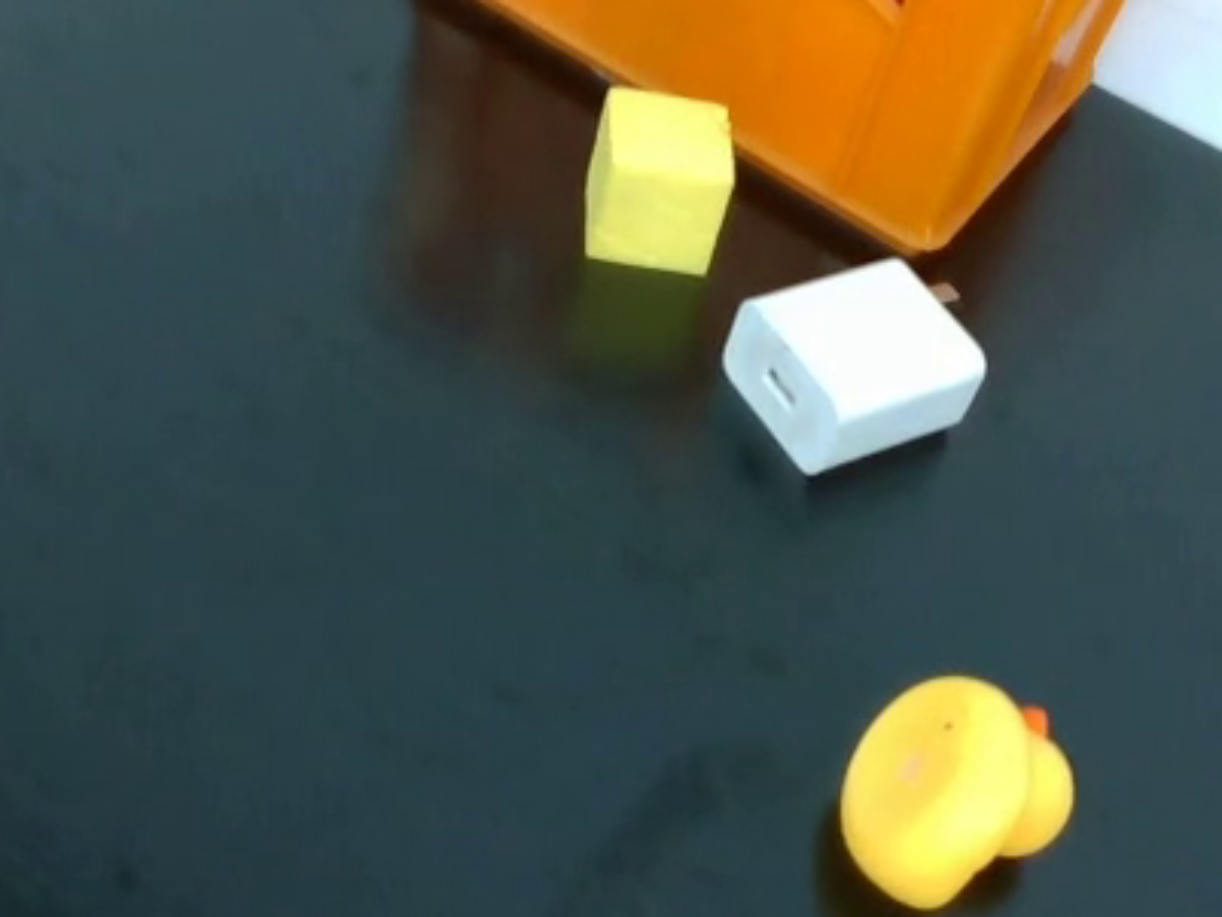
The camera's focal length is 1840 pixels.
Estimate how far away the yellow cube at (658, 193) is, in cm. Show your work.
Physical size: about 4.6 cm
Edge pixels: (646, 265), (675, 97)
Apparent size = sqrt((675 - 646)^2 + (265 - 97)^2) = 170 px
Distance from the camera = focal length * physical size / apparent size = 1840 * 4.6 / 170 = 49.8 cm
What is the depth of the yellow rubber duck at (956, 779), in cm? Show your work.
Physical size: about 5.1 cm
Edge pixels: (844, 843), (1046, 729)
Apparent size = sqrt((1046 - 844)^2 + (843 - 729)^2) = 232 px
Distance from the camera = focal length * physical size / apparent size = 1840 * 5.1 / 232 = 40.4 cm
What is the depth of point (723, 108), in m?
0.513
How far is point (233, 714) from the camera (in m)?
0.397
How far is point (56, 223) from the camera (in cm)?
47.7
